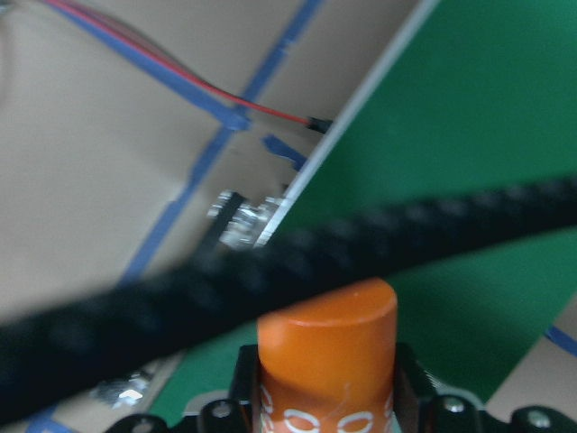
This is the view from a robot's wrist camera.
I'd like the distance from the camera to pixel (12, 89). I need it in millimetres.
The depth of pixel (12, 89) is 243 mm.
the camera and pixel (310, 126) less than 100 mm apart? Write 1 for yes and 0 for no.
0
Please give distance of pixel (310, 126) from pixel (543, 156). I need it in millimetres.
A string stretched from pixel (310, 126) to pixel (543, 156) would measure 125 mm.
camera to pixel (178, 66) distance pls
I need it in millimetres.
In this image, the depth of pixel (178, 66) is roughly 247 mm.
hey which is further back, pixel (543, 156) or pixel (182, 226)
Checking pixel (543, 156) against pixel (182, 226), the farther from the camera turns out to be pixel (182, 226).
How far off is pixel (133, 383) from whoever took this picture (millimetres)?
Looking through the camera, pixel (133, 383) is about 210 mm away.
At what distance from the camera does pixel (202, 13) appear (millimetres)?
The distance from the camera to pixel (202, 13) is 242 mm.
